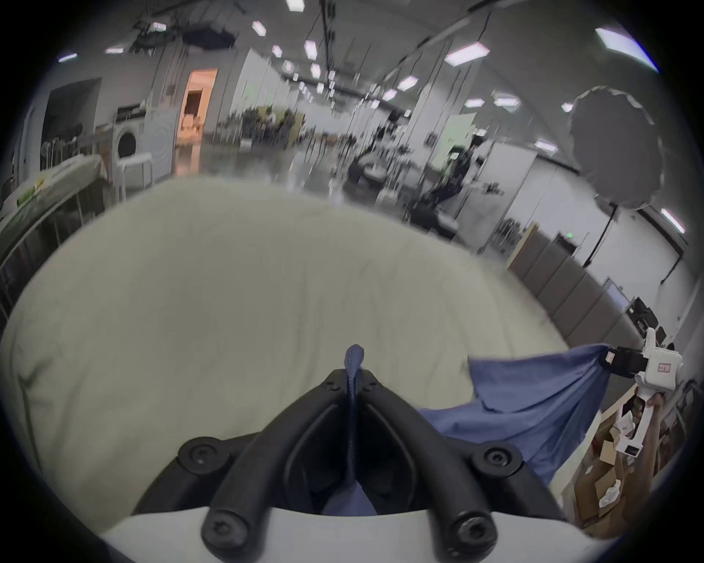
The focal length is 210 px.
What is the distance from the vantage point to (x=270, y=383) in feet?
0.74

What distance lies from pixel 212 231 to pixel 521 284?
1517 millimetres

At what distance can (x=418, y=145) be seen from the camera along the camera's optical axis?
191.36 inches

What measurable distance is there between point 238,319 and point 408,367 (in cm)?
28.0

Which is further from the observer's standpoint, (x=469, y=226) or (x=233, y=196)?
(x=469, y=226)

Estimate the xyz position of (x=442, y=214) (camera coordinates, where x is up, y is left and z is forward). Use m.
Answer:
(0.877, -1.157, 2.431)

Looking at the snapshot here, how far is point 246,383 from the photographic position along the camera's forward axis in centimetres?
21.4

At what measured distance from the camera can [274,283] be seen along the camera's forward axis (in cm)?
36.4

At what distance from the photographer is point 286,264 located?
1.371 feet

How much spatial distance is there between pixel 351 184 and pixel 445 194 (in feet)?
6.34

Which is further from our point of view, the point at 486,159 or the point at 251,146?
the point at 251,146

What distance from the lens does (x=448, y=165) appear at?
7.676ft

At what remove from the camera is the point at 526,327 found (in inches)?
24.04

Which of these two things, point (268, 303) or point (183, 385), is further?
point (268, 303)

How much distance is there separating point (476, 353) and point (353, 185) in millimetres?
3825

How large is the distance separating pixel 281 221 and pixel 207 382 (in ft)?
1.55

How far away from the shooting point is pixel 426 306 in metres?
0.48

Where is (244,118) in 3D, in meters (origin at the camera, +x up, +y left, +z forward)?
(4.548, 2.984, 4.078)

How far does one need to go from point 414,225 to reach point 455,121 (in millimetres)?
2785

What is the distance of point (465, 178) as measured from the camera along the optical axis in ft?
6.79

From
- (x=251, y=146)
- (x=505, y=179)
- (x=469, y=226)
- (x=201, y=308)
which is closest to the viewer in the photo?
(x=201, y=308)

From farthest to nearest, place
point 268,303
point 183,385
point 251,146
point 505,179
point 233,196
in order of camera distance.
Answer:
point 251,146 > point 505,179 > point 233,196 > point 268,303 > point 183,385

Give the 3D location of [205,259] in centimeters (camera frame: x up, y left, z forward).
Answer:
(4.5, 28.7, 34.1)
